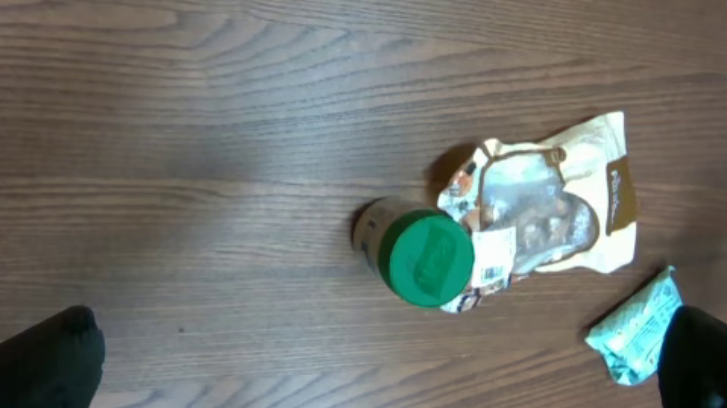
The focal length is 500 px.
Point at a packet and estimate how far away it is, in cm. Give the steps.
Pixel: (626, 337)
Edge pixels: (607, 363), (680, 303)
Span in the image = √((680 - 607)² + (363 - 303)²) = 94 px
Real span ≈ 9.9 cm
Depth = focal length × real span / span in the image = 500 × 9.9 / 94 = 52.7 cm
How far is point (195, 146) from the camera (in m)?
0.367
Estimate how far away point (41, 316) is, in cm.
34.7
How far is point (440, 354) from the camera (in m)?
0.444
